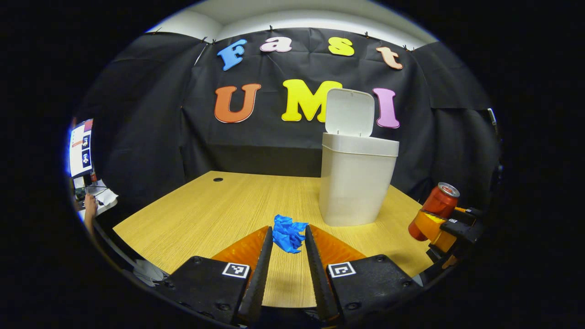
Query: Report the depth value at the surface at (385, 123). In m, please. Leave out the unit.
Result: 0.694
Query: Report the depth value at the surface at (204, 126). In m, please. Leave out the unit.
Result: 0.749
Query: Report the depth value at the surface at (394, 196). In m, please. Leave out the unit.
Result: 0.532
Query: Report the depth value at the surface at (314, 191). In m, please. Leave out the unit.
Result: 0.594
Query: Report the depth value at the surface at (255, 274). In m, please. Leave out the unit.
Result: 0.061
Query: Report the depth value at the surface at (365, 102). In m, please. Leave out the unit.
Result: 0.411
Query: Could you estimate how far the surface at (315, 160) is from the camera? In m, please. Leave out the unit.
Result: 0.787
